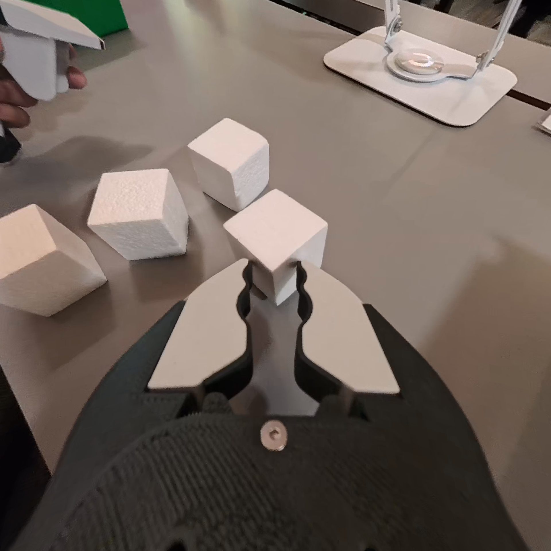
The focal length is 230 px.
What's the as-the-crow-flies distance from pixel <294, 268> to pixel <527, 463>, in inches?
7.1 inches
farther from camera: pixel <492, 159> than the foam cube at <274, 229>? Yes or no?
Yes
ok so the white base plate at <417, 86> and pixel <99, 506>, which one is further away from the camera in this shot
The white base plate at <417, 86>
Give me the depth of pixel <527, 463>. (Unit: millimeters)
137 millimeters
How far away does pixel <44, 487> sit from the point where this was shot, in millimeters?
178 millimeters
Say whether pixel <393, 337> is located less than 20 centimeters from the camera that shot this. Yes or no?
Yes
